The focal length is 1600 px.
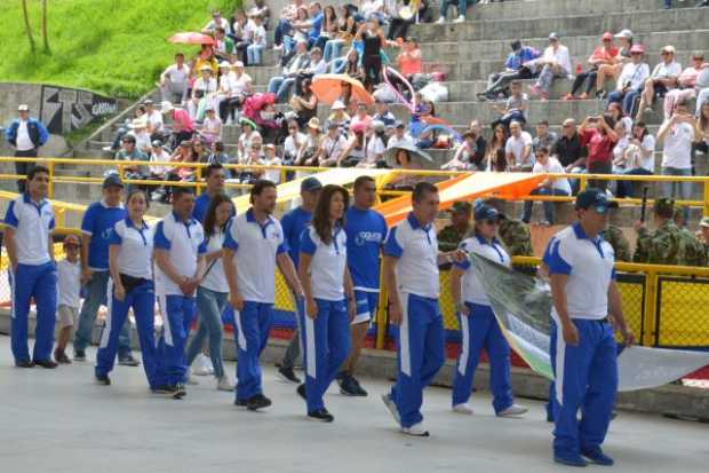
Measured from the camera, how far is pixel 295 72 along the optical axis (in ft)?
98.3

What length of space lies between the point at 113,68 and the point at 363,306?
2665 cm

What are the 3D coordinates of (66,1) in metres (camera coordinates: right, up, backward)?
(-7.79, 6.35, -43.31)

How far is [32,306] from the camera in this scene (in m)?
18.4

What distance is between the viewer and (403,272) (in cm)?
1146

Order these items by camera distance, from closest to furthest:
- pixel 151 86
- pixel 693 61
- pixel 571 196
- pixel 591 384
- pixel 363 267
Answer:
pixel 591 384, pixel 363 267, pixel 571 196, pixel 693 61, pixel 151 86

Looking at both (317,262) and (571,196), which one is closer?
(317,262)

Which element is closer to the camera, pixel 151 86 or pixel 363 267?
pixel 363 267

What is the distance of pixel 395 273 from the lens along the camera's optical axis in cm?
1141

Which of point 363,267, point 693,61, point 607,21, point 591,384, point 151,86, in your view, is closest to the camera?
point 591,384

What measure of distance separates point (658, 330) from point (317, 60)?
17.2 metres

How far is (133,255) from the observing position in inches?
539

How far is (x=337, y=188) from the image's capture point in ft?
38.8

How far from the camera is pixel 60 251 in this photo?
1883cm

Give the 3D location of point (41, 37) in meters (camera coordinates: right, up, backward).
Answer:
(-8.19, 5.21, -41.88)

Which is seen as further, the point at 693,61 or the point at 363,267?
the point at 693,61

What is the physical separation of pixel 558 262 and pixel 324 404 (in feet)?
9.38

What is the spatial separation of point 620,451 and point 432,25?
19763 millimetres

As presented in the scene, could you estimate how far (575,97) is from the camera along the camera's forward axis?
25016 mm

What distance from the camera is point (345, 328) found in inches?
467

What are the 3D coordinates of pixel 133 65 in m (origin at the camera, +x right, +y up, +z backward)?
(-5.31, 4.09, -38.41)

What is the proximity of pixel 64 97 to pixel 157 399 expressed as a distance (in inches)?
921

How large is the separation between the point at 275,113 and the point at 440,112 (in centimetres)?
342
